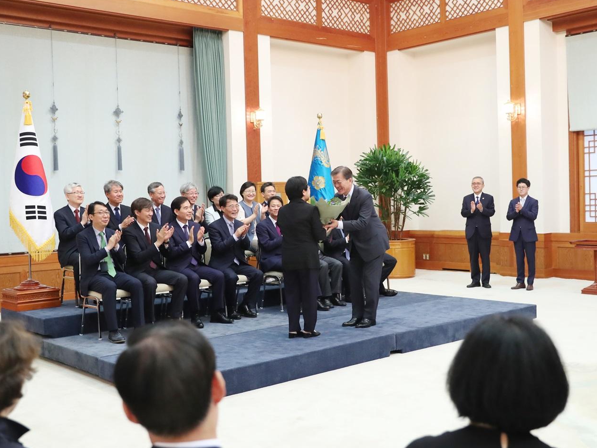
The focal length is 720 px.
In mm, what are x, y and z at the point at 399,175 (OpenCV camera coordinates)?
(1419, -680, 10038)

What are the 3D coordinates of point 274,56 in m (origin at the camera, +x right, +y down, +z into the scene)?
(-0.36, -2.45, 10.50)

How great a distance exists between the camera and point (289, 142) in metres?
10.7

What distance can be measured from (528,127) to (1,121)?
262 inches

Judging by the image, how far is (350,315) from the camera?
21.7ft

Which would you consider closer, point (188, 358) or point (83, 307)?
point (188, 358)

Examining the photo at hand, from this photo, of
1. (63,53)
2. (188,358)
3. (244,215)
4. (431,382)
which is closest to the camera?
(188,358)

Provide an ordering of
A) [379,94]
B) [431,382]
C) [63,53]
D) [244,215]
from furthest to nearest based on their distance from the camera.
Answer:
[379,94] > [63,53] > [244,215] > [431,382]

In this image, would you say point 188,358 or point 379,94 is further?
point 379,94

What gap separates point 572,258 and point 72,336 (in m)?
6.68

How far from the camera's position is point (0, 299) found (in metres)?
8.21

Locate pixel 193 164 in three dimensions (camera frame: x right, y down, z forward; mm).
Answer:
(-1405, -798, 9626)

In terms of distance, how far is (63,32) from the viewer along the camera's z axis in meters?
8.59

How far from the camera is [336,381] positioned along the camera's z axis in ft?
15.5

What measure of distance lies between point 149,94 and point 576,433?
7174 mm

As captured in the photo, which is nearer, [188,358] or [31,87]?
[188,358]

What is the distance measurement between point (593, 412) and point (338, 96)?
26.9 feet

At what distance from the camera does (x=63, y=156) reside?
8.55 m

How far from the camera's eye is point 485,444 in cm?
118

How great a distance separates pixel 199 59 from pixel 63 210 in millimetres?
3756

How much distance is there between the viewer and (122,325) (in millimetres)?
6231

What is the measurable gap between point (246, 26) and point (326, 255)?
12.7 ft

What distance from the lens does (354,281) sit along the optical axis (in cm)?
589
